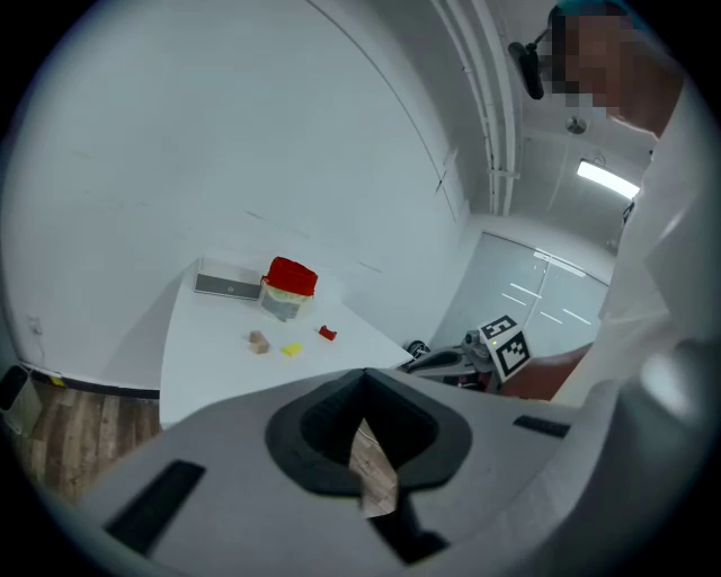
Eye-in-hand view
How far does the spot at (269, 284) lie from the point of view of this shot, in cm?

52.8

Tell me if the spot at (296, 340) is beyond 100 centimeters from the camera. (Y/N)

N

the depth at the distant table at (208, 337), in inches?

12.3

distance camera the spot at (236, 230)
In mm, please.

552

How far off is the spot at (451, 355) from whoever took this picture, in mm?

274

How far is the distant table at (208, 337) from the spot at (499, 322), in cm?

60.6

